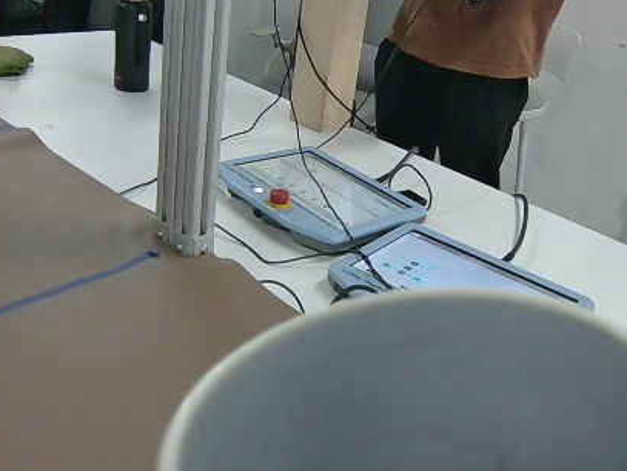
In this image, point (358,210) is behind point (103,316) by roughly 426 millimetres.
The estimated depth of point (211,411) from the camera is 135 millimetres.
Point (358,210) and point (476,43) are 700 millimetres apart.
